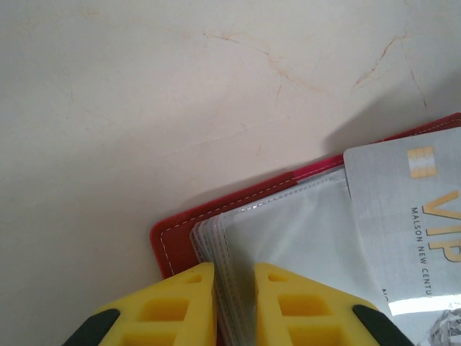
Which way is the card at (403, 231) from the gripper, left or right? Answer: Right
